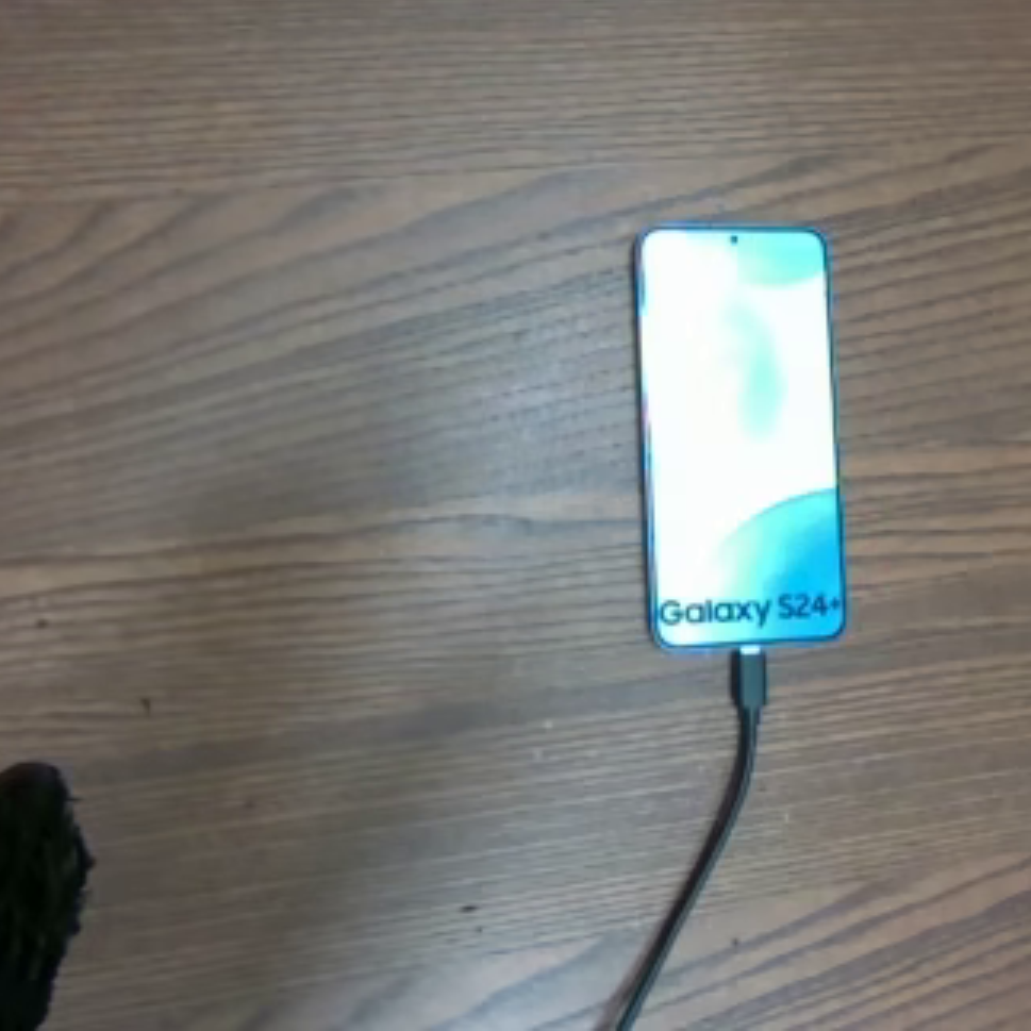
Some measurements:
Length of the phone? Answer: 158 mm.
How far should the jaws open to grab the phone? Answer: 75 mm.
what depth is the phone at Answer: 398 mm.
